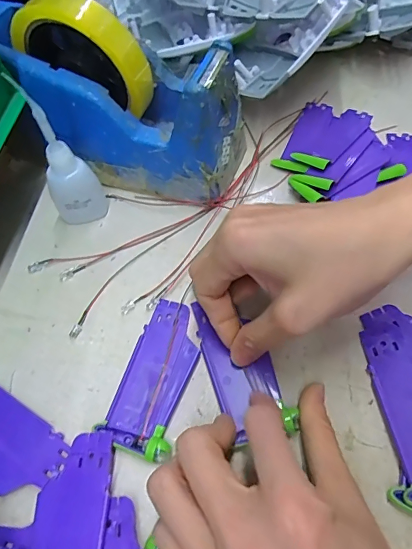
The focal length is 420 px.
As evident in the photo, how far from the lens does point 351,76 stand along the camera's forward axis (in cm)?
37.2

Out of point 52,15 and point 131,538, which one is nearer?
point 131,538

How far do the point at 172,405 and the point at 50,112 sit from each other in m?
0.21

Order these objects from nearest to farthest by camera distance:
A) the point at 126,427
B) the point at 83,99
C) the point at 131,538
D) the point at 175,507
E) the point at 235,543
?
the point at 235,543 < the point at 175,507 < the point at 131,538 < the point at 126,427 < the point at 83,99

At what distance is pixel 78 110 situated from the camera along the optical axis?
27.3 cm

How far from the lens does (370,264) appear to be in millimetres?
189

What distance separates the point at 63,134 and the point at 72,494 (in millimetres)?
233

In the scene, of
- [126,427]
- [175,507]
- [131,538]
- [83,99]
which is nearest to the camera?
[175,507]

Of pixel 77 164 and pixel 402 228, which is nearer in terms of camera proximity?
pixel 402 228

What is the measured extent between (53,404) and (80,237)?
0.388 ft

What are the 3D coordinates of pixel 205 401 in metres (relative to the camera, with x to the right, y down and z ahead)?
(0.000, 0.072, 0.242)

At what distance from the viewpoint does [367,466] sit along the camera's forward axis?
222 millimetres

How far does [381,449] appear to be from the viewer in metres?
0.23

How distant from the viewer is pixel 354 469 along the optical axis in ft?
0.73

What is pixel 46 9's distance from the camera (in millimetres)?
241

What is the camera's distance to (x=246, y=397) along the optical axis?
23.7cm

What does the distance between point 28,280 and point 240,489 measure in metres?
0.20

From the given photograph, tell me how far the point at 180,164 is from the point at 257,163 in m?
0.07

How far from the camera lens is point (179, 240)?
29.7 cm

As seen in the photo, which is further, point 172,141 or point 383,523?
point 172,141

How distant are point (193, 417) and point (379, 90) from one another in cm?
31.6

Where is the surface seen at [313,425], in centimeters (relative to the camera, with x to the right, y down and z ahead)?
(5.4, 7.6, 21.5)

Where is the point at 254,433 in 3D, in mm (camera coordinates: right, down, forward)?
(21, 70, 188)
